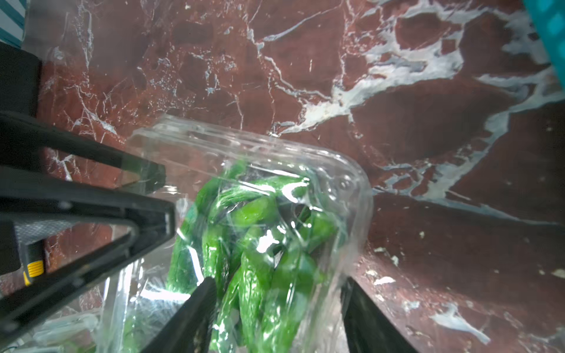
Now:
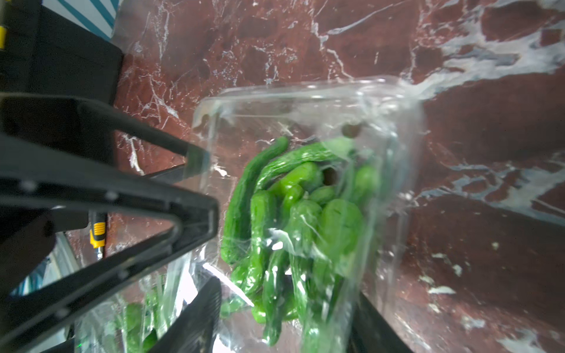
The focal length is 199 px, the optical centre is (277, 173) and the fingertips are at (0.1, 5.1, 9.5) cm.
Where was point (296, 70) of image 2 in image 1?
[237, 78]
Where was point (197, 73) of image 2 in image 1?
[133, 82]
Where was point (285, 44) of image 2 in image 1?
[223, 51]
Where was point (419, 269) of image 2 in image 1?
[365, 265]
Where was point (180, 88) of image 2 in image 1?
[115, 100]
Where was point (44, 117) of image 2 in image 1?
out of view
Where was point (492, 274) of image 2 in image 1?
[421, 260]
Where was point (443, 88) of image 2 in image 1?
[369, 93]
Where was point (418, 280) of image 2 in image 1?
[365, 274]
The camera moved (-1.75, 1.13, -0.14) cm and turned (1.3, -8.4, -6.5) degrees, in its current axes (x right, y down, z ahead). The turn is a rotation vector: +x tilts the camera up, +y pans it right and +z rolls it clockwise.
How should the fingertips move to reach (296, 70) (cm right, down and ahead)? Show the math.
Same point in image 1: (237, 78)
Lens distortion: small
Corrected for the turn = (237, 78) rotated by (-1.3, 8.4, 6.5) degrees = (277, 83)
Parallax in x = 277 - 296 = -19 px
Pixels from centre = 277 - 277 = 0 px
Depth = (focal length * move right - pixels from centre * move ahead) / parallax = (199 * (-1.75) - 0 * (-0.14)) / (-19) = (-348.25 - 0) / (-19) = -348.25 / (-19) = 18.3 cm
Right of the camera ~ 1.8 cm
Down from the camera ~ -8.9 cm
From the fingertips = (right, down, depth) - fingertips = (1.8, -8.9, 18.3) - (0.1, 5.1, 9.5) = (1.7, -14.0, 8.8) cm
Between the fingers? no
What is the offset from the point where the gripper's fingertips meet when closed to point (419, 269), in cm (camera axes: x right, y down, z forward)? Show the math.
Same point in image 1: (365, 265)
Lens distortion: small
Corrected for the turn = (365, 265) rotated by (-1.3, 8.4, 6.5) degrees = (391, 290)
Parallax in x = 391 - 419 = -28 px
Pixels from centre = 391 - 277 = 114 px
Depth = (focal length * move right - pixels from centre * move ahead) / parallax = (199 * (-1.75) - 114 * (-0.14)) / (-28) = (-348.25 - (-15.96)) / (-28) = -332.29 / (-28) = 11.9 cm
Right of the camera ~ 8.5 cm
Down from the camera ~ 5.4 cm
From the fingertips = (right, down, depth) - fingertips = (8.5, 5.4, 11.9) - (0.1, 5.1, 9.5) = (8.4, 0.3, 2.4) cm
Between the fingers? no
